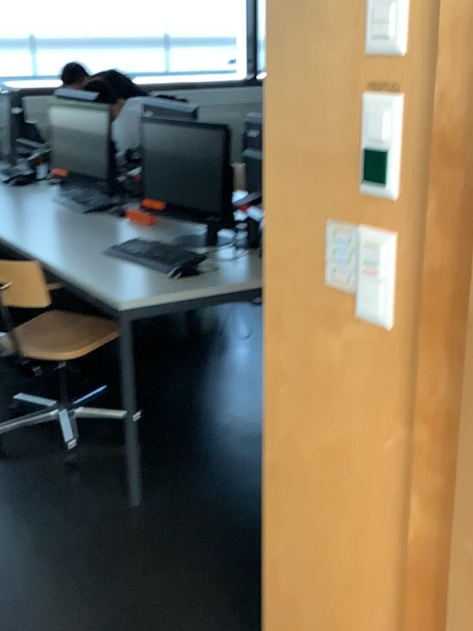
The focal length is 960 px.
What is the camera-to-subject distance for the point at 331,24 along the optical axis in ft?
4.72

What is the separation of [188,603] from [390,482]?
141 centimetres

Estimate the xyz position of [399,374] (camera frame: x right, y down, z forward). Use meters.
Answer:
(0.24, 0.09, 1.44)

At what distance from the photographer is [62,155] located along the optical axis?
16.1 ft

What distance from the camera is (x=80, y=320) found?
3644 mm

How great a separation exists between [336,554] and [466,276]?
0.63 metres

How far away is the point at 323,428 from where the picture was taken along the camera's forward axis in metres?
1.61

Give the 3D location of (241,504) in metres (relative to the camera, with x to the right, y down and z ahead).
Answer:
(0.02, 0.66, 3.31)

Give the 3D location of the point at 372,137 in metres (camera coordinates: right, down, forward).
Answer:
(0.20, -0.26, 1.40)

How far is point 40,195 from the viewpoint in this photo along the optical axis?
16.0 feet

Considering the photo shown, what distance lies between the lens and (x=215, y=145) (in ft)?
12.0

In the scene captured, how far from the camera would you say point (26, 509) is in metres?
3.26

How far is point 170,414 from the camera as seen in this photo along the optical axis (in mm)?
4130

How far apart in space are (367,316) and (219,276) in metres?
1.92

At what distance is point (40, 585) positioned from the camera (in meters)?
2.80
